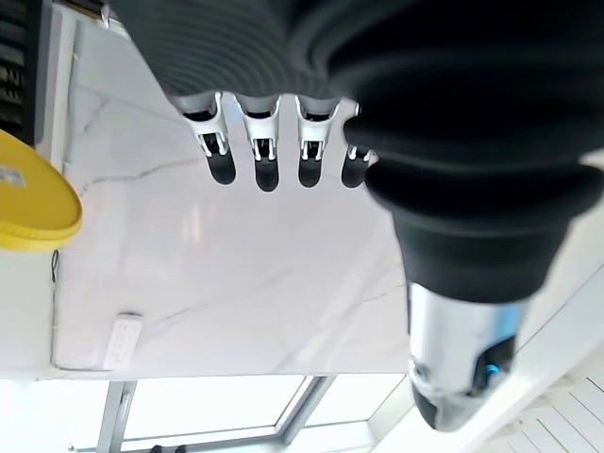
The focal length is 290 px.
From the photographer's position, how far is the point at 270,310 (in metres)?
0.98

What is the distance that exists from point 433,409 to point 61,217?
0.42 m

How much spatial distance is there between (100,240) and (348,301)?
2.512ft

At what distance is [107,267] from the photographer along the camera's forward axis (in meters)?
0.73

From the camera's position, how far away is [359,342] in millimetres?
1201

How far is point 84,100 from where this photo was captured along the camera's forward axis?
54.6cm

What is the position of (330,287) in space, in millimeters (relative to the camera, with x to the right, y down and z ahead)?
(79, 153, 1003)

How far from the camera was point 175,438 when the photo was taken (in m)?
1.92

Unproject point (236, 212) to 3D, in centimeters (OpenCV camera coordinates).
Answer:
(-18.6, -7.9, 76.3)

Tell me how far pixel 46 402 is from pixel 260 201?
2.987 feet

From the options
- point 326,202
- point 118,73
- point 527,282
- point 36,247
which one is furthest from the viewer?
point 326,202

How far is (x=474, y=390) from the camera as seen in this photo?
0.07 meters

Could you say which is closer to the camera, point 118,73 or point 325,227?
point 118,73

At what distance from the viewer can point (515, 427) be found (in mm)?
1979

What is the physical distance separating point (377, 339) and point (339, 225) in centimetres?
60.7

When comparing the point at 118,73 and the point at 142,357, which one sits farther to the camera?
the point at 142,357

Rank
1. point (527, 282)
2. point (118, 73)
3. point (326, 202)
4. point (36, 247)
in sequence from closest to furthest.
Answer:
point (527, 282) → point (36, 247) → point (118, 73) → point (326, 202)

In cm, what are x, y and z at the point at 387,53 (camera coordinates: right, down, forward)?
(1.2, -2.7, 4.2)

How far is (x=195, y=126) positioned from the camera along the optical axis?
0.376ft

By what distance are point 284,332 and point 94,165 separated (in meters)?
0.75

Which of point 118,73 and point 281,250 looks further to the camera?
point 281,250

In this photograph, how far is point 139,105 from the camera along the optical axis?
579mm

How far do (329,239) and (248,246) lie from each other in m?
0.24
